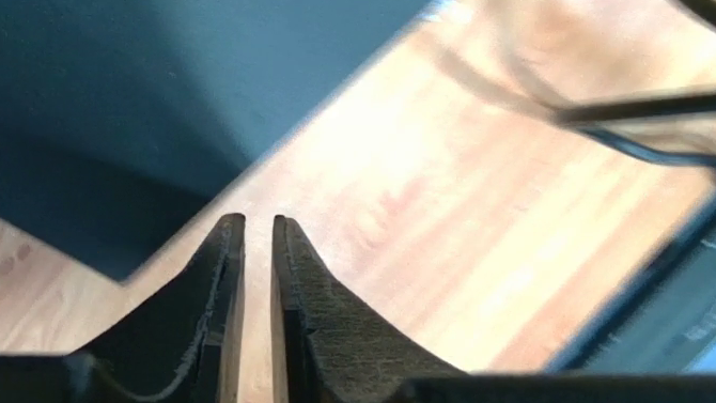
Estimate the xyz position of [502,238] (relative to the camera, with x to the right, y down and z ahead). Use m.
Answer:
(0.049, 0.012, 0.252)

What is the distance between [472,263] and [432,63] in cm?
9.5

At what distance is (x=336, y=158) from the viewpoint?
0.589 ft

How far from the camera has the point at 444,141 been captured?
20.0 cm

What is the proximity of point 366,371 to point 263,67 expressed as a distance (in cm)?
6.0

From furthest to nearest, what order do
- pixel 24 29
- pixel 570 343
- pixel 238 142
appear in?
1. pixel 570 343
2. pixel 238 142
3. pixel 24 29

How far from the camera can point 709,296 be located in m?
0.394

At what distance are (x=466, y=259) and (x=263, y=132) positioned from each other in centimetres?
13.7

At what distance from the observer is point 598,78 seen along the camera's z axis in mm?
222

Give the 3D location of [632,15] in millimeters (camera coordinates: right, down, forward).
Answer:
(79, -55, 211)

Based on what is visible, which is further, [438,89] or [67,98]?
[438,89]

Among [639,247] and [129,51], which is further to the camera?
[639,247]

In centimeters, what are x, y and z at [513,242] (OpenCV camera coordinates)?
(5.4, 1.4, 25.7)

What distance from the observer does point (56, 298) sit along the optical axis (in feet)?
0.514

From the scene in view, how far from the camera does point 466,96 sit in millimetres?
193

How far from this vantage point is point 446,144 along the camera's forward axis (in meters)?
0.201

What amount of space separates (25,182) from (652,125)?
0.719ft

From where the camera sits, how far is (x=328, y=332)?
0.287 ft

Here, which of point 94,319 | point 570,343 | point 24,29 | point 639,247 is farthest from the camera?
point 570,343

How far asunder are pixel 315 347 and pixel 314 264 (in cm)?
3.4

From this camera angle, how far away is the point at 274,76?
11.8 centimetres

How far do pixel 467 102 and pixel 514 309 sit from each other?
0.125 metres
